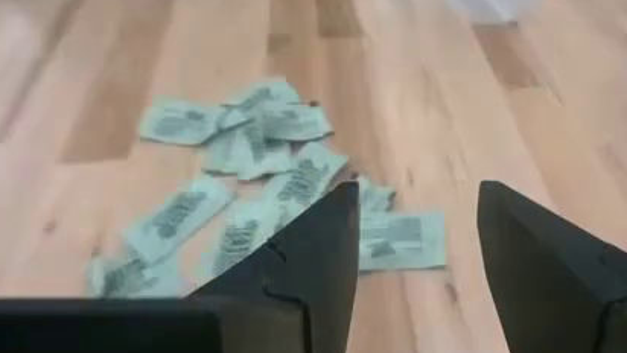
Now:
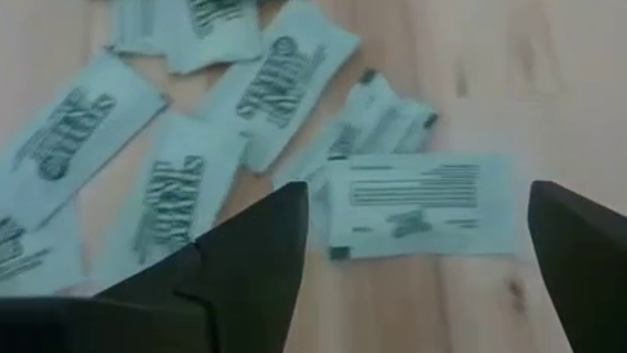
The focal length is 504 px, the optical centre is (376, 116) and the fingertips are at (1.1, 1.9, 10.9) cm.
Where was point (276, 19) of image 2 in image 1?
[301, 151]
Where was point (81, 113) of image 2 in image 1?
[186, 202]
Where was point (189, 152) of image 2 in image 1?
[249, 218]
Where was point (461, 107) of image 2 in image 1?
[410, 189]
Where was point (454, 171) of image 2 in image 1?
[408, 220]
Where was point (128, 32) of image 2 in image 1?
[216, 161]
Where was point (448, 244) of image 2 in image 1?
[405, 261]
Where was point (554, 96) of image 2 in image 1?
[465, 181]
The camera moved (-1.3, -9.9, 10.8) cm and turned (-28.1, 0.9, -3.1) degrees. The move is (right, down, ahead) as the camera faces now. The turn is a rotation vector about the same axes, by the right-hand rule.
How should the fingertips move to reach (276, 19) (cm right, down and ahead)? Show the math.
Match in image 1: (301, 151)
Lens distortion: small
With the camera's turn undone = (301, 151) rotated by (28.1, -0.9, 3.1) degrees = (290, -115)
Parallax in y = -115 - 19 = -134 px
Pixels from centre = -115 - 116 = -231 px
Depth = (focal length * move down - pixels from centre * move ahead) / parallax = (504 * (-9.9) - (-231) * 10.8) / (-134) = (-4989.6 - (-2494.8)) / (-134) = -2494.8 / (-134) = 18.6 cm
Right of the camera = (x - centre x) * depth / focal length = (276 - 376) * 18.6 / 504 = -3.7 cm
Down from the camera = (y - centre y) * depth / focal length = (19 - 116) * 18.6 / 504 = -3.6 cm
From the fingertips = (right, down, depth) - fingertips = (-3.7, -3.6, 18.6) - (1.1, 1.9, 10.9) = (-4.8, -5.5, 7.7) cm
Would closing now pinch that exact spot? no
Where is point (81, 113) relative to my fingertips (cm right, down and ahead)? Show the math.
Match in image 1: (186, 202)
Lens distortion: small
With the camera's turn undone = (186, 202) rotated by (28.1, -0.9, 3.1) degrees = (171, -64)
Parallax in y = -64 - 113 = -177 px
Pixels from centre = -64 - 116 = -180 px
Depth = (focal length * move down - pixels from centre * move ahead) / parallax = (504 * (-9.9) - (-180) * 10.8) / (-177) = (-4989.6 - (-1944)) / (-177) = -3045.6 / (-177) = 17.2 cm
Right of the camera = (x - centre x) * depth / focal length = (81 - 376) * 17.2 / 504 = -10.1 cm
Down from the camera = (y - centre y) * depth / focal length = (113 - 116) * 17.2 / 504 = -0.1 cm
From the fingertips = (right, down, depth) - fingertips = (-10.1, -0.1, 17.2) - (1.1, 1.9, 10.9) = (-11.2, -2.0, 6.3) cm
Would closing now pinch that exact spot? no
